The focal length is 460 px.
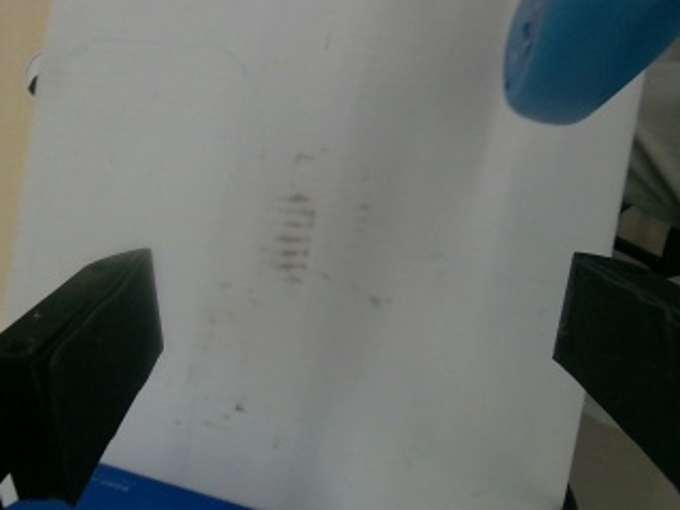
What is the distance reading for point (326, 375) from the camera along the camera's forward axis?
370mm

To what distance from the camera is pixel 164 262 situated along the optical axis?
1.279 ft

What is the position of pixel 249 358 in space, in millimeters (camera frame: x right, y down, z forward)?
(-75, 85, 378)

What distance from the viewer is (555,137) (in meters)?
0.354

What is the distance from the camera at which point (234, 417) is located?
0.379 meters

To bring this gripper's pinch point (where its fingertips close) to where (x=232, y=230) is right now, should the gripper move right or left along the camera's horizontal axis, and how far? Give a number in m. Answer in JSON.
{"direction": "left", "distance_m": 0.093}

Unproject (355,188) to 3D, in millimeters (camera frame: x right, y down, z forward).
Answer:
(12, -53, 371)

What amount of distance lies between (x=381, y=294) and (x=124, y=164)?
9.89 inches

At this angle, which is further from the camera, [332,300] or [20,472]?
[332,300]

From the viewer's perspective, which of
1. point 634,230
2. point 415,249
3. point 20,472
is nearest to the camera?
point 20,472

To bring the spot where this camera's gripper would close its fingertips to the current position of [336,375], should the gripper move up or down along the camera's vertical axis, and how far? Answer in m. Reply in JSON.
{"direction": "down", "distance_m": 0.088}

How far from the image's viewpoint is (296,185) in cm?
37.7

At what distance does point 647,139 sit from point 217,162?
1.354ft

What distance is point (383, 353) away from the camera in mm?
365

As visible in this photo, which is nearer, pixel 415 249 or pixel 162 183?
pixel 415 249

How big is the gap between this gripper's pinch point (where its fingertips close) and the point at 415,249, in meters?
0.256

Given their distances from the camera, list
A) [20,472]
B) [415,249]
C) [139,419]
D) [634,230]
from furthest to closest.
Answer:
[634,230], [139,419], [415,249], [20,472]

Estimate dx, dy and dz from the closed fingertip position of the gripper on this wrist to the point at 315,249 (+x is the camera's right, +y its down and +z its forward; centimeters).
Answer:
(-2.3, -1.2, 26.0)

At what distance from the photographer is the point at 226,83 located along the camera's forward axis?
0.386m

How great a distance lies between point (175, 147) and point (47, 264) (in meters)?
0.161

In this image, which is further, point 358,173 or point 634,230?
point 634,230

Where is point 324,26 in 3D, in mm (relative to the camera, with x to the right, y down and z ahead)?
(-14, -187, 377)

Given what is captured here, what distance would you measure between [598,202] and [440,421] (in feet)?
0.660

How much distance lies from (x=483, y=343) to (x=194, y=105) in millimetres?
307

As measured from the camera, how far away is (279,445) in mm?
374

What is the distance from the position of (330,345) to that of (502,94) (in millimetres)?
235

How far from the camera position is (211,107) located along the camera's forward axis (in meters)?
0.388
